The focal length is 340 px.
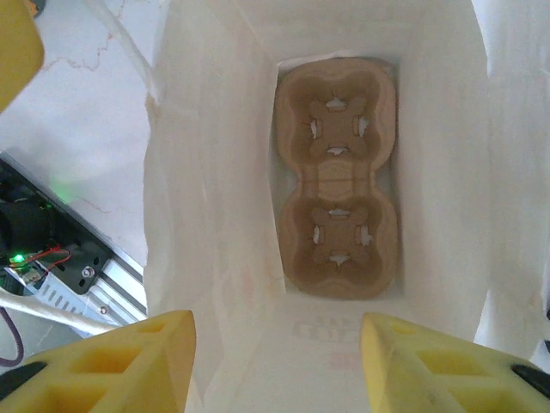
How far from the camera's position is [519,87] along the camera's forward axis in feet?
0.383

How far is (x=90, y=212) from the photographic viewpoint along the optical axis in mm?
404

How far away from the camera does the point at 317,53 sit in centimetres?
29.3

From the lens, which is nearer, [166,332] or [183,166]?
[166,332]

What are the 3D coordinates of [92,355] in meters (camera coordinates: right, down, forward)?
(-0.038, 0.031, 0.070)

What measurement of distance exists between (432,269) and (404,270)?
7.2 cm

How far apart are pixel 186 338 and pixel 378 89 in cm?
27.8

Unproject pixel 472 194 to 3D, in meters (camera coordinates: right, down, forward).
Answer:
(0.097, -0.006, 0.163)

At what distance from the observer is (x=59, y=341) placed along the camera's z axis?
42.9cm

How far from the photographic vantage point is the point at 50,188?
0.409 meters

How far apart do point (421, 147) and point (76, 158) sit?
37.7 centimetres

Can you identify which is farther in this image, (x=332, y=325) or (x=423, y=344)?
(x=332, y=325)

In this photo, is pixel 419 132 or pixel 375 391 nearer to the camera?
pixel 375 391

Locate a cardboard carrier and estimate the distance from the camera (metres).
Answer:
[337,176], 0.314 metres

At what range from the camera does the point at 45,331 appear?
0.431 m

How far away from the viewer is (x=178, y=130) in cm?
14.2

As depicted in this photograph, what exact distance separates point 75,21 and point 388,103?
361 millimetres

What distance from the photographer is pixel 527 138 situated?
0.113 meters
